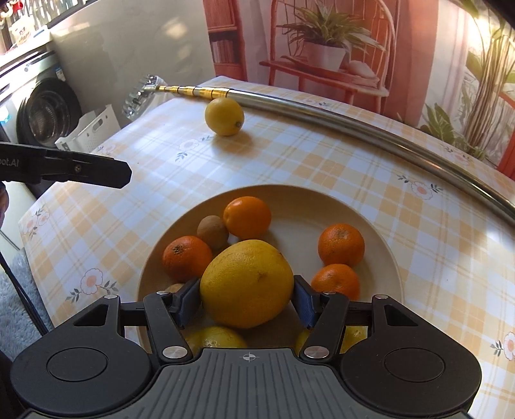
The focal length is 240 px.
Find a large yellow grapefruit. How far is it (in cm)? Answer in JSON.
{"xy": [247, 284], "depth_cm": 11.4}
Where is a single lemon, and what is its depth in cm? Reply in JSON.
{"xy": [224, 116], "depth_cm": 30.4}
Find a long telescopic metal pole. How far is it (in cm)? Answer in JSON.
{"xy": [322, 111], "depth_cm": 31.3}
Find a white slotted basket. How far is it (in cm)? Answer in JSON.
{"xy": [86, 128], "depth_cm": 87.9}
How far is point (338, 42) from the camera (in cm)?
51.9
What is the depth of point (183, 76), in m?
1.108
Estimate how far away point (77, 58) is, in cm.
88.0
